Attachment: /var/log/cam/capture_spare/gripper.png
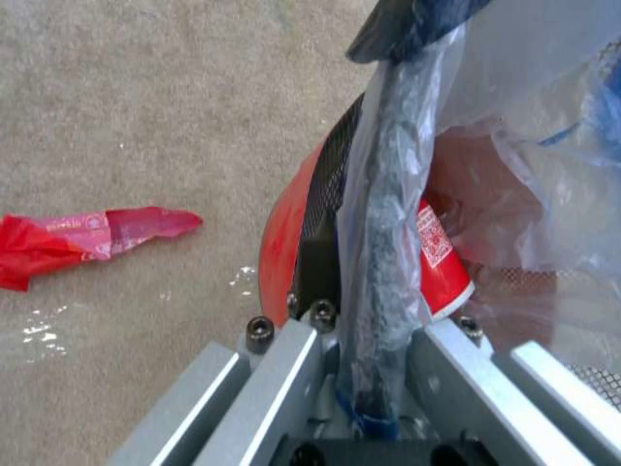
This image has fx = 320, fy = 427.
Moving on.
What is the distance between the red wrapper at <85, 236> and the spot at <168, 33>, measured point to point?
11.7 inches.
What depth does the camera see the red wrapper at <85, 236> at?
14.1 inches.
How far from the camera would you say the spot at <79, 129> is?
16.6 inches.
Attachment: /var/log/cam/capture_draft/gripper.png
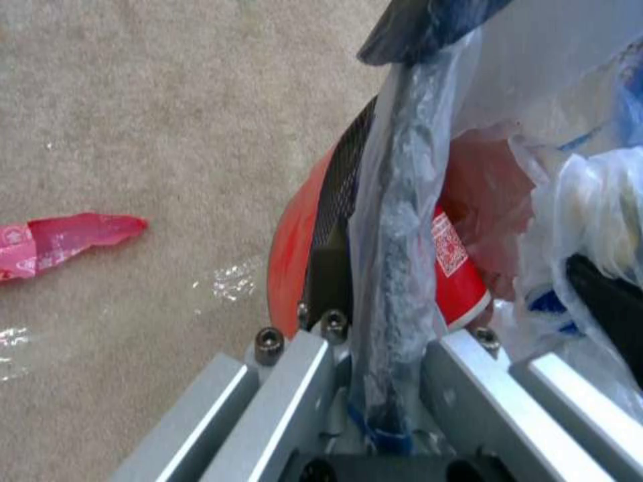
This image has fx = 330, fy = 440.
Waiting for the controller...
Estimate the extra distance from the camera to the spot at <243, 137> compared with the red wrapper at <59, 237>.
6.1 inches.
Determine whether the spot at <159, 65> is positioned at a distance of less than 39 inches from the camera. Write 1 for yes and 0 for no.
1
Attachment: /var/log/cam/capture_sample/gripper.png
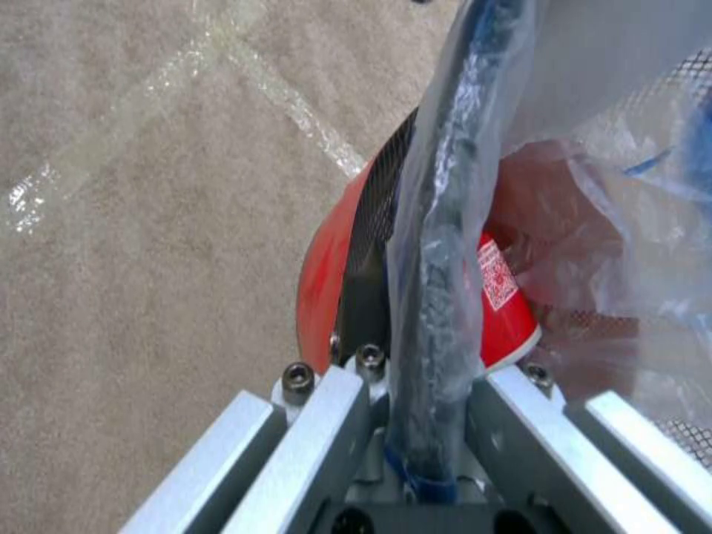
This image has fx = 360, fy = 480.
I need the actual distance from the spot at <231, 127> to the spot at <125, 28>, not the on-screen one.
6.9 inches.
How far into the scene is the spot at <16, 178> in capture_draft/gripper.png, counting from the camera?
14.8 inches.
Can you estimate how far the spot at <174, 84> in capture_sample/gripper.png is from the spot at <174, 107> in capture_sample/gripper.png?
1.2 inches.
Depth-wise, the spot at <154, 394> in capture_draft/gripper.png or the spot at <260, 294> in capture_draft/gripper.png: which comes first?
The spot at <154, 394> in capture_draft/gripper.png.
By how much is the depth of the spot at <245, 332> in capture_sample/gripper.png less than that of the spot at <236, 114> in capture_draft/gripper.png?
3.5 inches.
